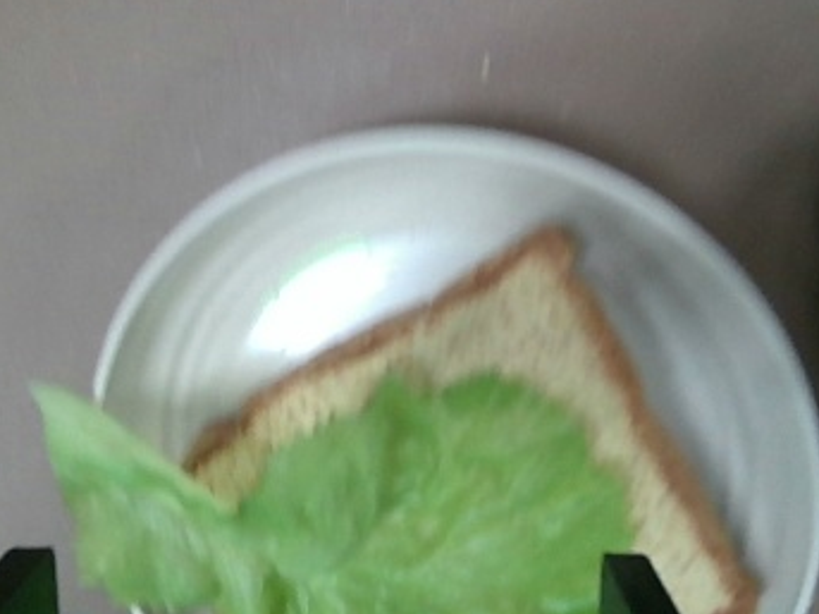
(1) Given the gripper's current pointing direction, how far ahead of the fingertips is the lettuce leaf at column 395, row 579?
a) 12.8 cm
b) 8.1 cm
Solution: b)
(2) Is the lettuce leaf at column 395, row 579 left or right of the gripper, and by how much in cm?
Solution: Right by 1.0 cm.
